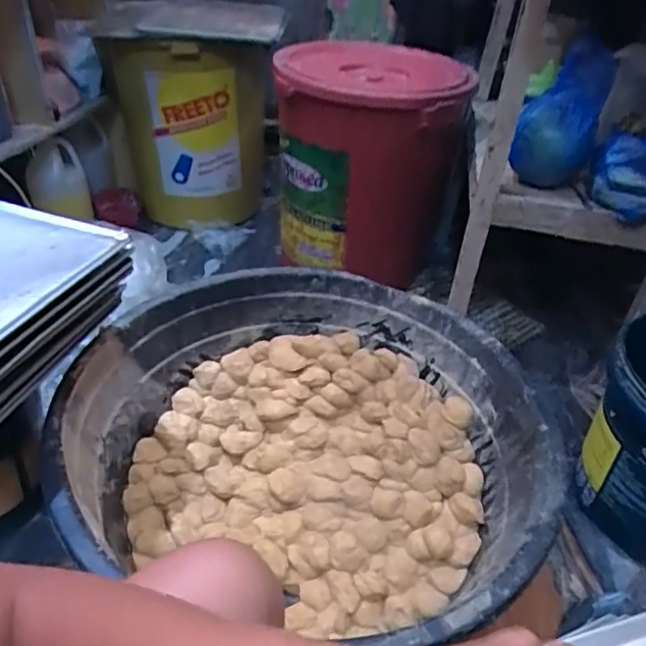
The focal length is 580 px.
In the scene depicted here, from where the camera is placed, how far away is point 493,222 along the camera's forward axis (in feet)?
3.352

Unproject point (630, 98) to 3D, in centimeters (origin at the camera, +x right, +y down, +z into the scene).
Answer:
(49.8, -36.4, 94.1)

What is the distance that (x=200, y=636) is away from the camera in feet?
0.997

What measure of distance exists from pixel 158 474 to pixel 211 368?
21.2cm

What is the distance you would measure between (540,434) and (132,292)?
3.229ft

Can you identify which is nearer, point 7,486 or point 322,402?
point 7,486

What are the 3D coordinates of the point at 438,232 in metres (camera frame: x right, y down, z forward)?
(0.340, -0.265, 1.707)

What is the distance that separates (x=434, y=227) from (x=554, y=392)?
643 millimetres

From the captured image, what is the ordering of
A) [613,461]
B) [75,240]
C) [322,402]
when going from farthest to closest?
[322,402] > [613,461] > [75,240]

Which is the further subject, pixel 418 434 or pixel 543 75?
pixel 543 75

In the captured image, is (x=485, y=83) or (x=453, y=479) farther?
(x=485, y=83)

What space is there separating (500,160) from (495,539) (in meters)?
0.589

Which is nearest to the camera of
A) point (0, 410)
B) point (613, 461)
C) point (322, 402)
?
point (0, 410)

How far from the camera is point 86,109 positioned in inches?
68.89

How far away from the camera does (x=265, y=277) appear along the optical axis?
3.540 ft

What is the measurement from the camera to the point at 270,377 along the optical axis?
1.033 meters

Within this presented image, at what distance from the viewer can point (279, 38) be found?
3.826 ft

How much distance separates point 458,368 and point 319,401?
0.247 m

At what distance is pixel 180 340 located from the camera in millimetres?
1030

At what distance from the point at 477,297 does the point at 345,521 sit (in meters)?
0.737

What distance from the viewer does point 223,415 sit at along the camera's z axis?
3.390 ft

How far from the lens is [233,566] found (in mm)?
487

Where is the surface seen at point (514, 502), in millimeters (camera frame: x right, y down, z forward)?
(265, 250, 806)
